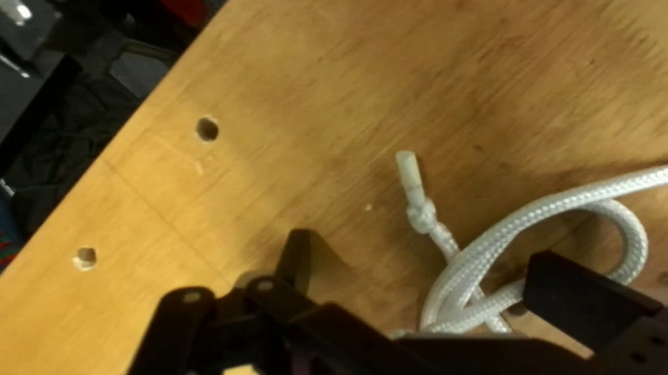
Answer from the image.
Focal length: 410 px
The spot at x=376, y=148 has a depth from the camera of 148 mm.
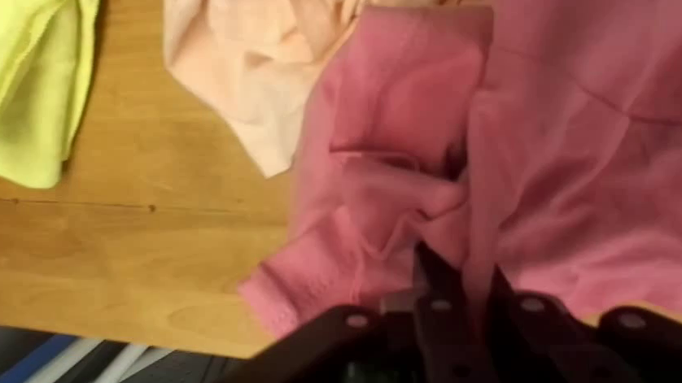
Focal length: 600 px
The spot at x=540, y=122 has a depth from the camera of 152 mm.
